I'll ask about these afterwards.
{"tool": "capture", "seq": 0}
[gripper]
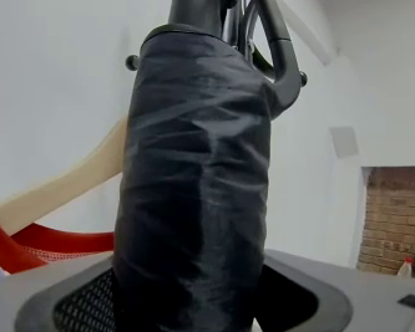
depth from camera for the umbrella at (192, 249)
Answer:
~6.9 cm
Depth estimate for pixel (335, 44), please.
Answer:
~130.1 cm
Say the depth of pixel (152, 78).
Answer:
~7.5 cm
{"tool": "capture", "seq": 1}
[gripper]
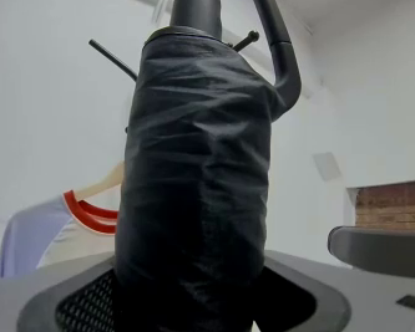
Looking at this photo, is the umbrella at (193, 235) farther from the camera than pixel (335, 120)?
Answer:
Nope
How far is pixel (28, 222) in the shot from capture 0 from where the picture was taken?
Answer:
~8.1 cm
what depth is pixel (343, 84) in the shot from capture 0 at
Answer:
~118.6 cm
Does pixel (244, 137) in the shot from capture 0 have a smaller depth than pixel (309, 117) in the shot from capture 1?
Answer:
Yep
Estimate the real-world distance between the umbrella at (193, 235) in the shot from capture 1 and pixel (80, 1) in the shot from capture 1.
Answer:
~110.1 cm
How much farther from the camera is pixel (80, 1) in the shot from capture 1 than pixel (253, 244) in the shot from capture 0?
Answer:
49.2 cm
